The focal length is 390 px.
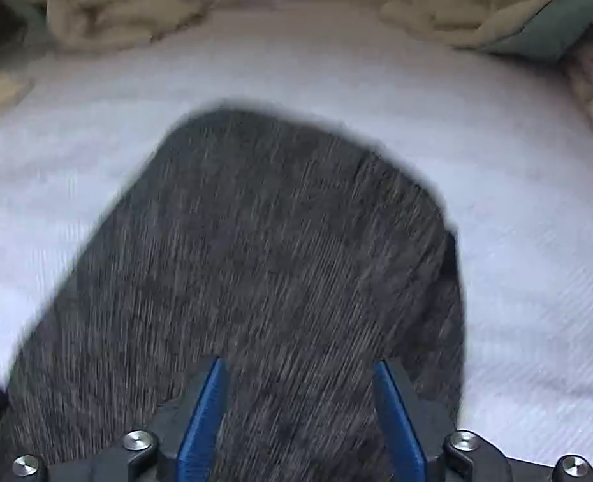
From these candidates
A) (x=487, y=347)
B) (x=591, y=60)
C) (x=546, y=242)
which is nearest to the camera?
(x=487, y=347)

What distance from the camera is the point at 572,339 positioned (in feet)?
0.741

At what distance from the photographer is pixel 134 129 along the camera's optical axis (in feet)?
1.457

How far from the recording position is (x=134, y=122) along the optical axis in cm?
45.5

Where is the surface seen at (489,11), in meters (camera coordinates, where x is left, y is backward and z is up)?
(-0.367, -0.595, 0.450)

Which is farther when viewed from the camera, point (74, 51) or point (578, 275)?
point (74, 51)

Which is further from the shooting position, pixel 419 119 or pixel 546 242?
pixel 419 119

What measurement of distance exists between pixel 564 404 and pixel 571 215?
189 millimetres

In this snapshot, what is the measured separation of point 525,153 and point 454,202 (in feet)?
0.437

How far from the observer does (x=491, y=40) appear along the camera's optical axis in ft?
1.668

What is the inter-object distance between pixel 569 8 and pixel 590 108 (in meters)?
0.158

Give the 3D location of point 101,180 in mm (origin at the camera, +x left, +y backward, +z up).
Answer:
(211, -384, 68)

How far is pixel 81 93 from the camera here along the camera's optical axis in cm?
54.1

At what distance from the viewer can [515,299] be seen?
254 millimetres

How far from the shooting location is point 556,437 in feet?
0.599

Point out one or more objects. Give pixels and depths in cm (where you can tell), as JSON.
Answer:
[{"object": "grey garment", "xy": [250, 342]}, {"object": "bed", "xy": [588, 278], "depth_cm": 25.8}]

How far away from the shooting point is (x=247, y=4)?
2.451 ft

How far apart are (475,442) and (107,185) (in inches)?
15.78
